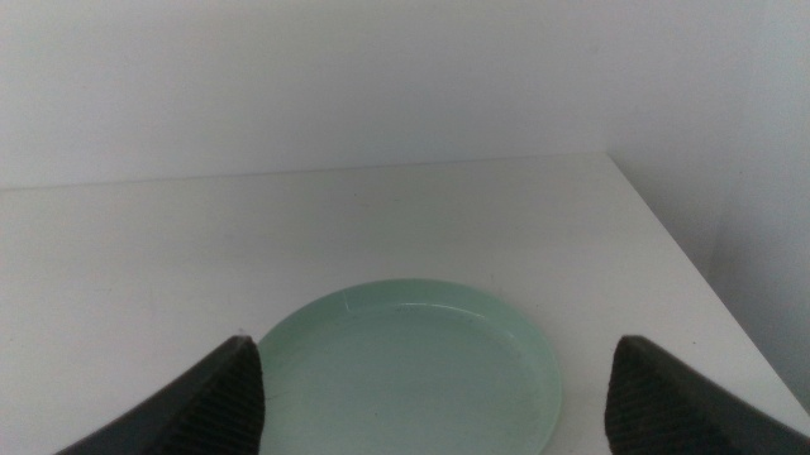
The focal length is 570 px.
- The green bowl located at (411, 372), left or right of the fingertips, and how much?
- 3 mm left
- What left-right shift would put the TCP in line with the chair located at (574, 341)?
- chair not found
